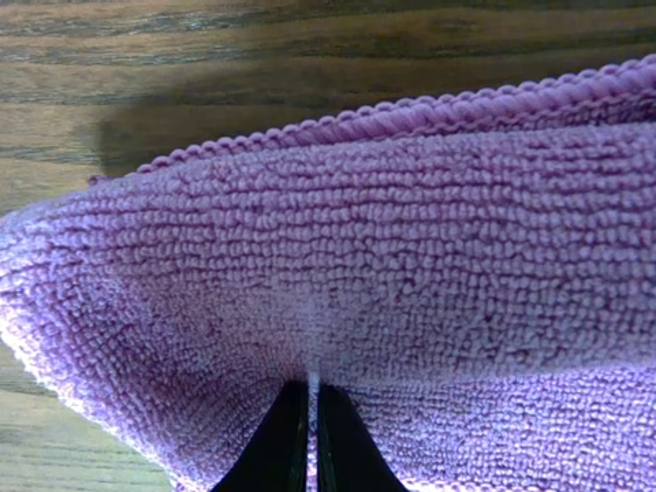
Prompt: Estimate the true distance between the spot at pixel (x=357, y=86) and the spot at pixel (x=155, y=122). Reply in plain English.
Response: Roughly 3.7cm in a straight line.

Prompt: What's the camera's distance to the cloth at (x=416, y=246)? Reply in plain English.
Response: I'd say 7.1cm.

Prompt: What depth would a depth sensor at the camera report for the spot at pixel (x=648, y=23)? Reply in plain English.
Response: That's 6.9cm.

